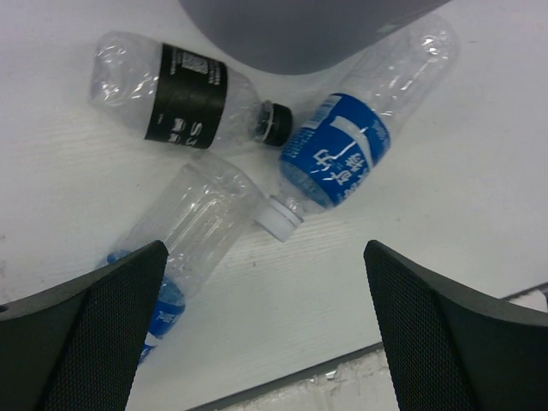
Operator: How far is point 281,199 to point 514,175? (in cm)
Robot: approximately 28.4 cm
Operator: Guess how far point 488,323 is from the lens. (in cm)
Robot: approximately 6.1 cm
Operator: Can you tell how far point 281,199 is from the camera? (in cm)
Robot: approximately 24.8 cm
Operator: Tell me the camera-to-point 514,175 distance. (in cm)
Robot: approximately 36.4 cm
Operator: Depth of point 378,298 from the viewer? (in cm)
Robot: approximately 13.0 cm
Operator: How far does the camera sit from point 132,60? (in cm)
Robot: approximately 19.2 cm
